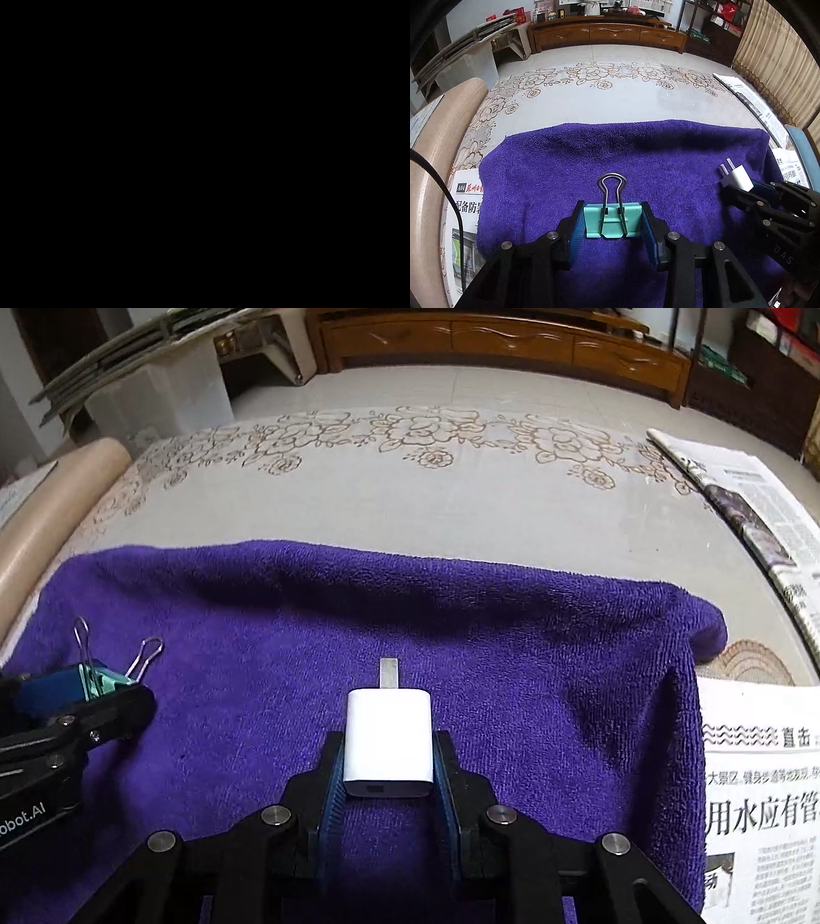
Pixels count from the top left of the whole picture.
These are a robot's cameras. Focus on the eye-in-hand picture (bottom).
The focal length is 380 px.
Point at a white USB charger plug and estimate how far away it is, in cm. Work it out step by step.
Pixel: (389, 743)
Endpoints: (345, 728), (433, 728)
Size in the image = 433 − 345 = 88 px
Real size ≈ 2.5 cm
Depth = focal length × real size ÷ size in the image = 380 × 2.5 ÷ 88 = 10.8 cm
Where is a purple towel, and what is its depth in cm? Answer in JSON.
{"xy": [381, 628], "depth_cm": 15.1}
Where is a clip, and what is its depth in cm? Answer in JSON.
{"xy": [101, 680], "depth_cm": 13.6}
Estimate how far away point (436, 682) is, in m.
0.140
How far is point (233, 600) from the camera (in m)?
0.163
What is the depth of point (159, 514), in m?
0.247
